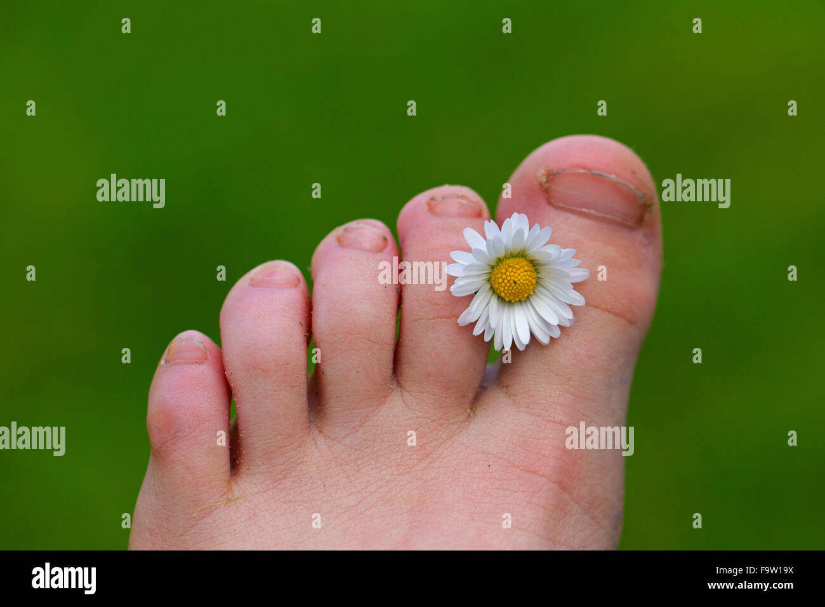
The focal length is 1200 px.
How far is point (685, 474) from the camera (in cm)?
25.6
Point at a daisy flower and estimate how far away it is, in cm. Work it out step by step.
Position in the image: (516, 282)
Endpoints: (464, 236), (570, 326)
Span in pixels = sqrt((570 - 464)^2 + (326 - 236)^2) = 139 px
Actual span ≈ 2.2 cm
Distance from the camera = focal length * actual span / span in pixels = 1200 * 2.2 / 139 = 19.0 cm
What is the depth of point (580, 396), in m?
0.202
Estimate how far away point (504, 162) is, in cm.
26.5
